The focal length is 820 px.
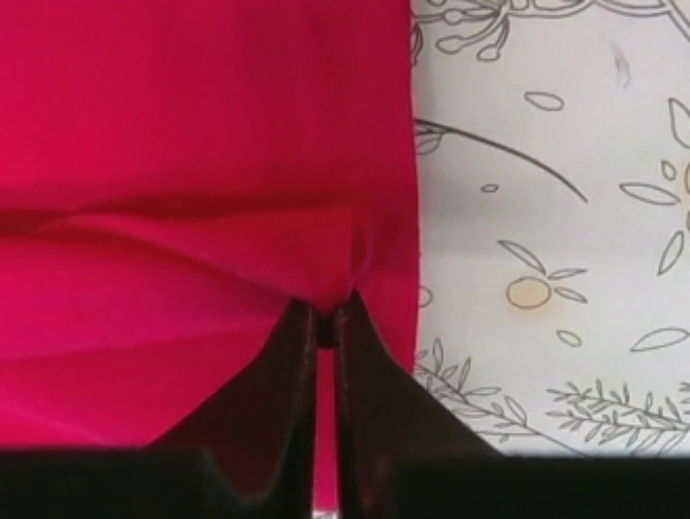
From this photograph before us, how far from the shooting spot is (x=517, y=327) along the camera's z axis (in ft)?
0.560

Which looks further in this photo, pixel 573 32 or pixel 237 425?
pixel 573 32

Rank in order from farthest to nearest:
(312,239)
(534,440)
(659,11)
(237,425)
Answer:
(534,440) → (312,239) → (659,11) → (237,425)

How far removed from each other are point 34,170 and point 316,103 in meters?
0.061

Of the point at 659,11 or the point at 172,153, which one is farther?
the point at 172,153

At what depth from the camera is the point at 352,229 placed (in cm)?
15.5

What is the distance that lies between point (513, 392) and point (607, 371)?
20 mm

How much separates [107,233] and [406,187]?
6.2 cm

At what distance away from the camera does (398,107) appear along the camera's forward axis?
14.4cm

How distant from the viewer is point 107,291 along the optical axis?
172 mm

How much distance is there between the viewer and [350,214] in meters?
0.153

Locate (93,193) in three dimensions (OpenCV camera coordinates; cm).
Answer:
(-5.1, -1.3, 16.4)

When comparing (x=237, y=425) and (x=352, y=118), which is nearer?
(x=237, y=425)

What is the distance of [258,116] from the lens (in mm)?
150

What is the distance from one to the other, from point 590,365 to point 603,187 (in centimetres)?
4.3

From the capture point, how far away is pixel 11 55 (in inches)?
5.87

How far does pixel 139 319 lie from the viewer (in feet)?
0.574

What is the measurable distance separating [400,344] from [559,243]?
0.039 metres

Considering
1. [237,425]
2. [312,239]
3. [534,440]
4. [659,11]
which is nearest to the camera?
[237,425]

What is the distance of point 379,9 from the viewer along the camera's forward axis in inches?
5.30

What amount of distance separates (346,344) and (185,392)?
7.9 centimetres

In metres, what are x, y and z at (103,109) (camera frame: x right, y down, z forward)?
(-0.046, -0.028, 0.154)

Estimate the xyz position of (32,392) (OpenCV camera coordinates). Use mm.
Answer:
(-72, 30, 190)
